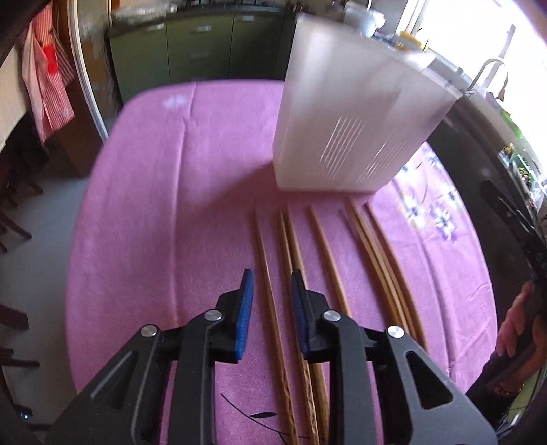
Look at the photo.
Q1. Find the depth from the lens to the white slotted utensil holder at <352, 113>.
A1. About 5.0 inches.

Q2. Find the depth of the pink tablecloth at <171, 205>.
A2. About 7.3 inches.

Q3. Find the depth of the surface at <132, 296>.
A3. About 5.5 inches.

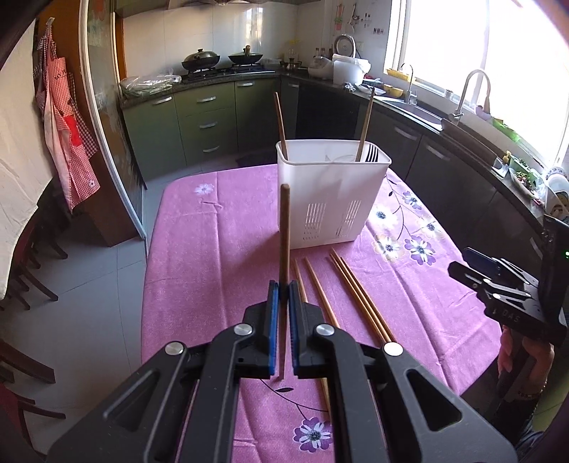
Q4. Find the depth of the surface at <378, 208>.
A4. About 16.8 inches.

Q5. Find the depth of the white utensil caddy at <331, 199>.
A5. About 10.9 inches.

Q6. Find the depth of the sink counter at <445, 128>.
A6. About 26.8 inches.

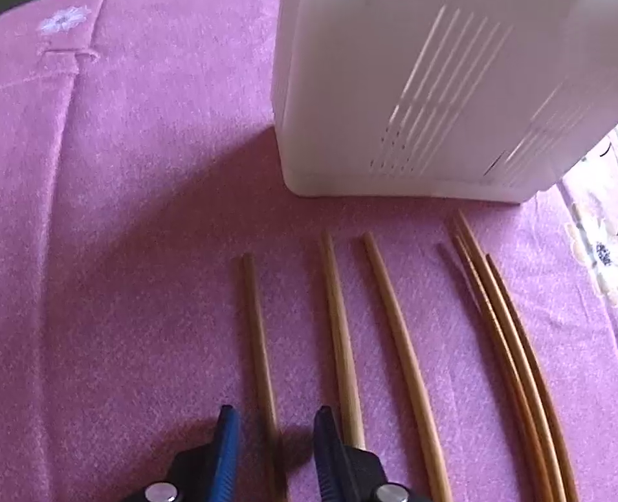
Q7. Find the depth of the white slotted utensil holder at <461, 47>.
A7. About 3.8 inches.

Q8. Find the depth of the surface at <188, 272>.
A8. About 5.6 inches.

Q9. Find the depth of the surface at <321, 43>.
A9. About 3.8 inches.

